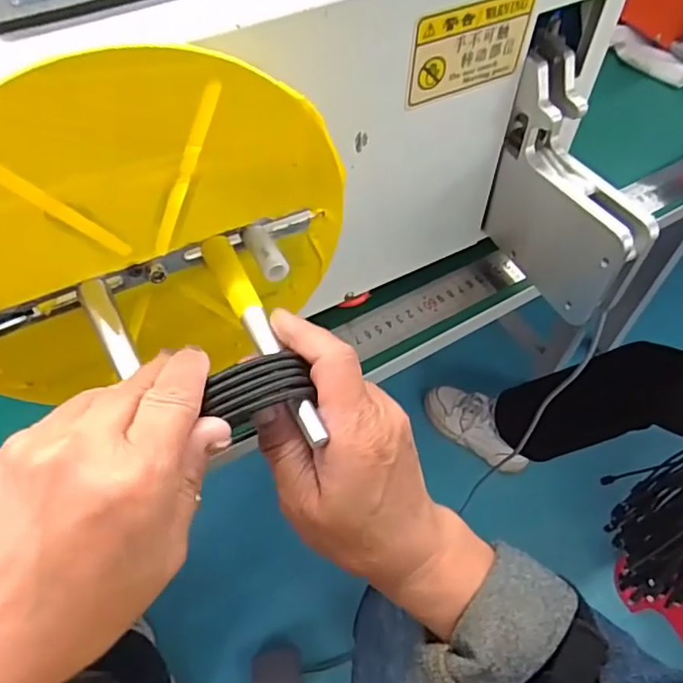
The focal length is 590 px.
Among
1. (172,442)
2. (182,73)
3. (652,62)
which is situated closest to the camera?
(172,442)

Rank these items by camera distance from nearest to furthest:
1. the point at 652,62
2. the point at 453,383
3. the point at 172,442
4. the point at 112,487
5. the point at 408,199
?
the point at 112,487
the point at 172,442
the point at 408,199
the point at 652,62
the point at 453,383

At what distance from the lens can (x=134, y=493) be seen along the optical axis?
0.173 metres

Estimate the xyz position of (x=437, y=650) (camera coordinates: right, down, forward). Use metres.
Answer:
(0.044, 0.142, 0.258)

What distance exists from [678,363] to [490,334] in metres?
0.479

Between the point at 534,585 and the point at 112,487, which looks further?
the point at 534,585

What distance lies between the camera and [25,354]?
29.2 centimetres

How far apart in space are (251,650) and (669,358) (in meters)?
0.832

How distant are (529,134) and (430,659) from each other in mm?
333

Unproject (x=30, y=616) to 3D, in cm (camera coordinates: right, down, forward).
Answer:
(-9.1, 8.1, 16.9)

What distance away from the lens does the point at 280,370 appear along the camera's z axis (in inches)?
9.43

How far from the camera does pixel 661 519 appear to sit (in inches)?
29.15

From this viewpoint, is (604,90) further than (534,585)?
Yes

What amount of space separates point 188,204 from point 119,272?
0.150 ft

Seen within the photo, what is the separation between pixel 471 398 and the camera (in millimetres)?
1227

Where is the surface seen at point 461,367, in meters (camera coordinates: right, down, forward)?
(0.262, 0.061, 1.283)

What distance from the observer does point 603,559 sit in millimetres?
1081

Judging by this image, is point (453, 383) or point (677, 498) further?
point (453, 383)

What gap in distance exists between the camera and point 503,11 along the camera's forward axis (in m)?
0.345

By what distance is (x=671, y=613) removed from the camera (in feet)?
3.058

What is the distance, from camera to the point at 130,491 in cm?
17.2

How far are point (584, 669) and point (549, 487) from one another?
95.6 centimetres

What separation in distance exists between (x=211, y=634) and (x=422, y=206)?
0.889m
